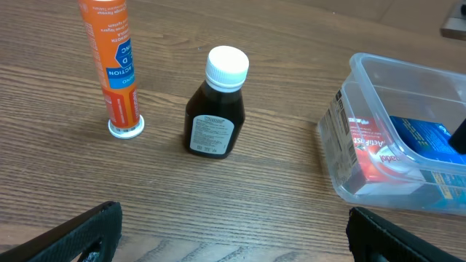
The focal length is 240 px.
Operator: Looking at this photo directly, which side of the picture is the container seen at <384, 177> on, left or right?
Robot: right
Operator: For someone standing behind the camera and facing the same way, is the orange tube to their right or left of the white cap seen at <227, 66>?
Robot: left
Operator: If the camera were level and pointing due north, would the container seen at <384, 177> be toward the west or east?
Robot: east
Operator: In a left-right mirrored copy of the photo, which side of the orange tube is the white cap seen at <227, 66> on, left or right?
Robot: left
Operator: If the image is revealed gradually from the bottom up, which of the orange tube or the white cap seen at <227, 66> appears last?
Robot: the orange tube
